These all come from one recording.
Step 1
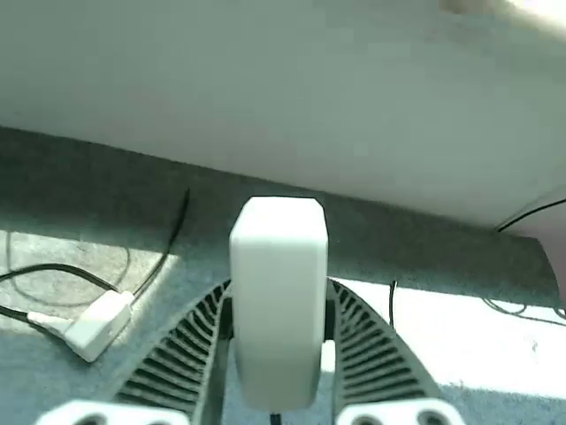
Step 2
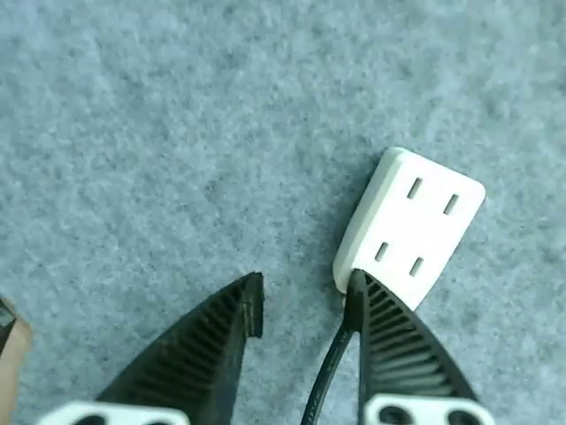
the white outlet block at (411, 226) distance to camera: 4.7 inches
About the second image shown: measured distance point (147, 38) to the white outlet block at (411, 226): 3.9 inches
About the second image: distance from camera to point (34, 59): 4.8 inches
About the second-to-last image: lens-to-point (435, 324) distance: 17.1 inches
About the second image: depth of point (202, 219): 5.4 inches
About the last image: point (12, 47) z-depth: 4.8 inches
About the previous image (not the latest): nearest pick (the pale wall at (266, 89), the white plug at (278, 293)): the white plug
